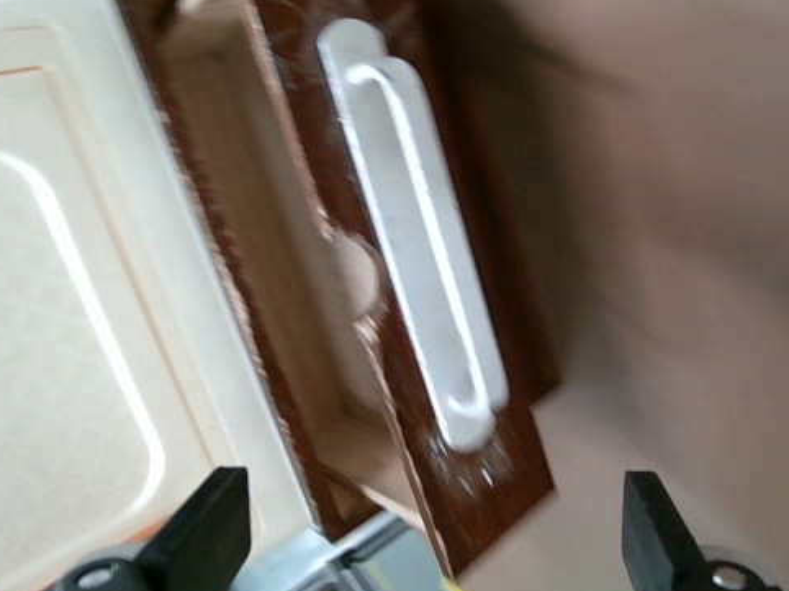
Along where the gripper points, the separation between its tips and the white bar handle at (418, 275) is 0.132 m.
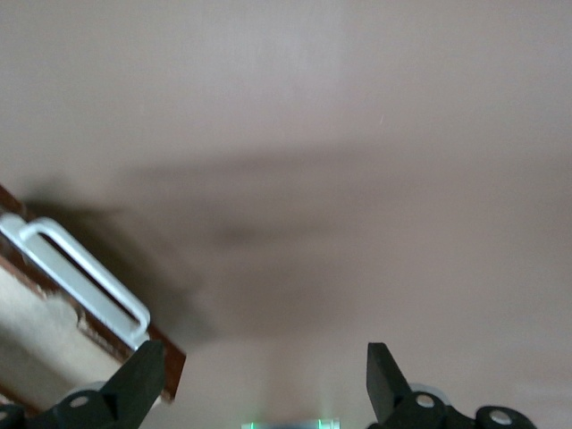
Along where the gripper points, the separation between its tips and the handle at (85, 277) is 0.233 m.
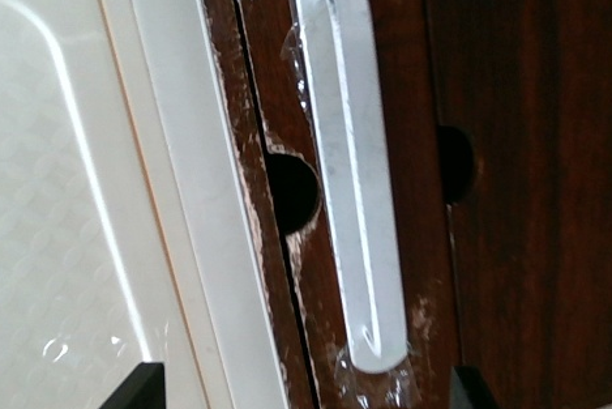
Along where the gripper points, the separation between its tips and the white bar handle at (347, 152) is 0.069 m.
